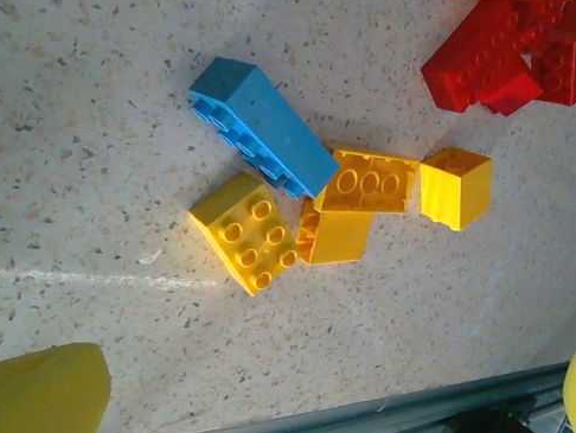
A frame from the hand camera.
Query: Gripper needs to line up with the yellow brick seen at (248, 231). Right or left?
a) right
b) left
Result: b
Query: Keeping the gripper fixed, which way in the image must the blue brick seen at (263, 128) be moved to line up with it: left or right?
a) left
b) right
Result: b
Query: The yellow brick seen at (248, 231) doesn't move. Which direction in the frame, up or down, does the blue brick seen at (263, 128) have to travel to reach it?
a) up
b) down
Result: b
